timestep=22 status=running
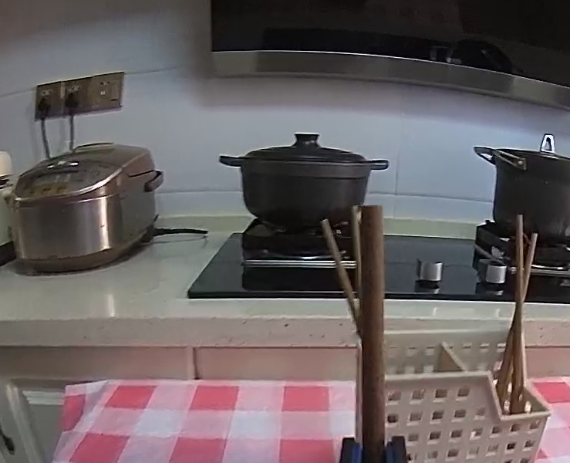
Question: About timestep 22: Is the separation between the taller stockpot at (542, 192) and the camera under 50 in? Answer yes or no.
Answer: Yes

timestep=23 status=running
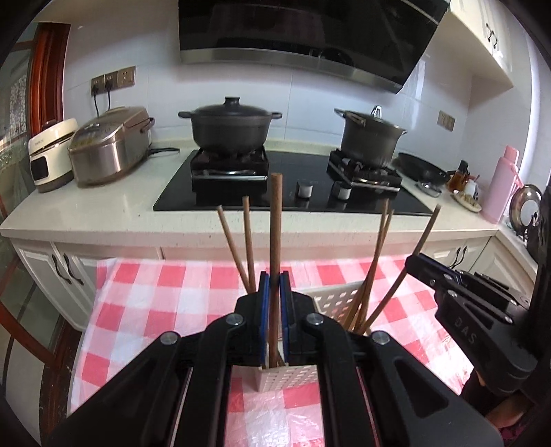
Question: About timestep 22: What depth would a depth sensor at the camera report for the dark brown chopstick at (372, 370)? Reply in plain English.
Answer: Roughly 4.9 in.

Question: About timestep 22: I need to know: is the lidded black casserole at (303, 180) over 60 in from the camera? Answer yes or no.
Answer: No

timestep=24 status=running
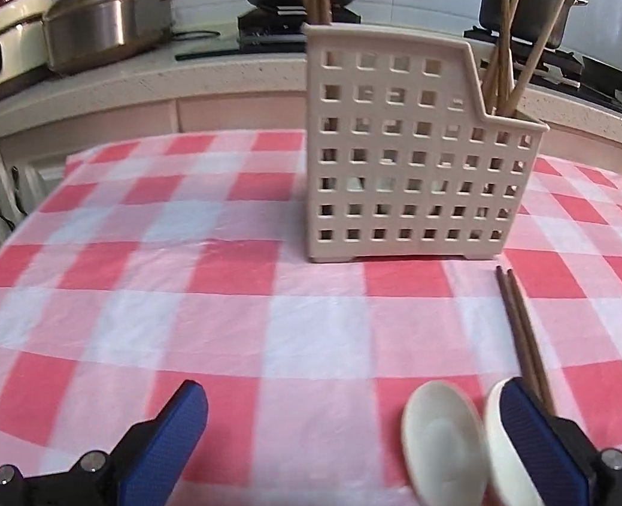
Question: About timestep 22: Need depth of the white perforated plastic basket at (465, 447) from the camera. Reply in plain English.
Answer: I'd estimate 12.2 in.

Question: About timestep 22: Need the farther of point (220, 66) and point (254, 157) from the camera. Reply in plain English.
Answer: Point (220, 66) is farther.

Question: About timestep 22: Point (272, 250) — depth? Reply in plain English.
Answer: Somewhere near 31.2 in.

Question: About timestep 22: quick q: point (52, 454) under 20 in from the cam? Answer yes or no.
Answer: No

